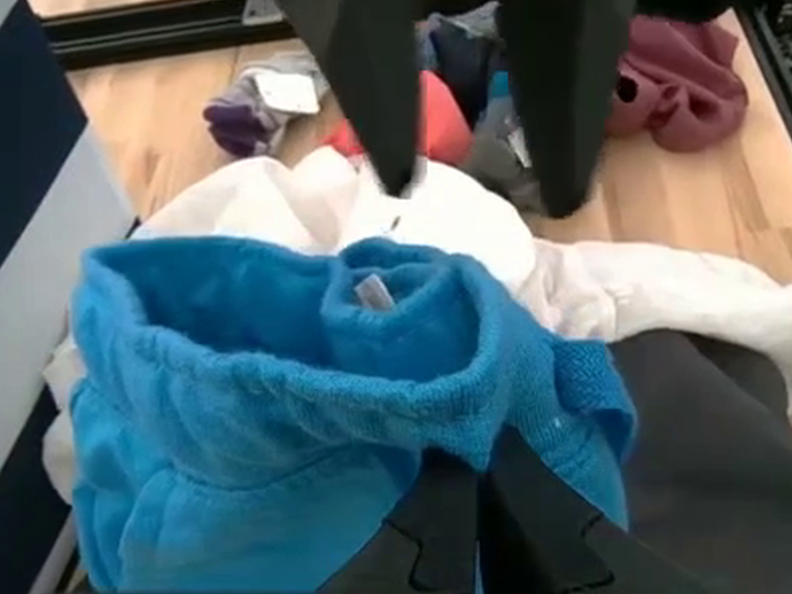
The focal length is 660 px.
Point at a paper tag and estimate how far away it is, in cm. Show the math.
Pixel: (287, 91)
Endpoints: (259, 90), (315, 95)
Size in the image = sqrt((315 - 259)^2 + (95 - 90)^2) = 56 px
True size ≈ 4.7 cm
Distance = focal length * true size / size in the image = 660 * 4.7 / 56 = 55.4 cm
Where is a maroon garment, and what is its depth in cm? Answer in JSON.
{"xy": [682, 91], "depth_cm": 47.6}
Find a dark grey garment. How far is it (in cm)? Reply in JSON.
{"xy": [748, 510], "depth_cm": 28.8}
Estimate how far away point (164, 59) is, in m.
0.66
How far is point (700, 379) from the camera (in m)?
0.29
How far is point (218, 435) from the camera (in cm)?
12.0
